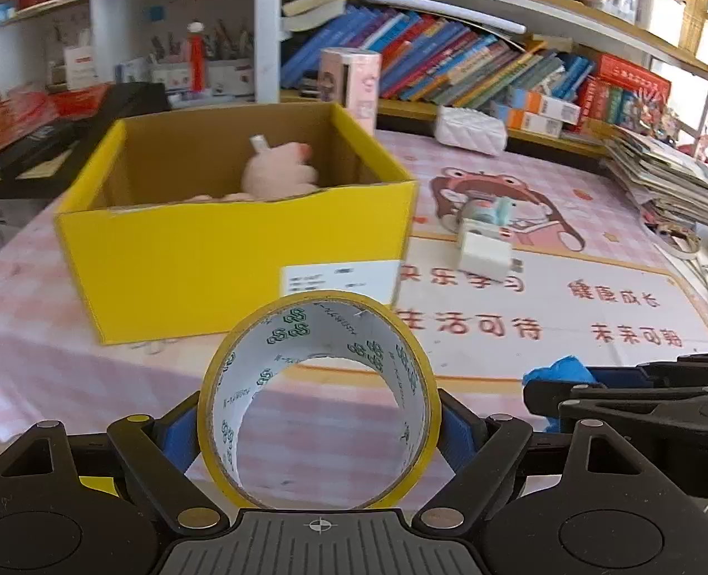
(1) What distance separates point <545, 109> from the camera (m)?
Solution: Approximately 0.707 m
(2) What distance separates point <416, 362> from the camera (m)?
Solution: Approximately 0.134 m
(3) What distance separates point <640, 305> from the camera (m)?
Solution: Approximately 0.396 m
